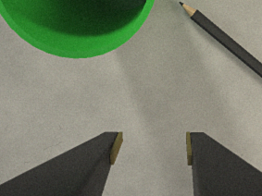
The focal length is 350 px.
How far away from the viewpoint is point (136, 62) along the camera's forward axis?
249 millimetres

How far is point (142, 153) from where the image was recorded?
0.270 m

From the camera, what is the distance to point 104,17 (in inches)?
8.23

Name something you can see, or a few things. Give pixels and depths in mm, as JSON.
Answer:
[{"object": "pencil", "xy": [246, 57], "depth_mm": 227}]

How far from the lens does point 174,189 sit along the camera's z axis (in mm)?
275

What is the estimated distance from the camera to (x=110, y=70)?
25.4cm

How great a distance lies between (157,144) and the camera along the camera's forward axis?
0.266 meters

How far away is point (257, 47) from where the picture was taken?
230 millimetres

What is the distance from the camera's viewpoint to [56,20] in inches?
6.74
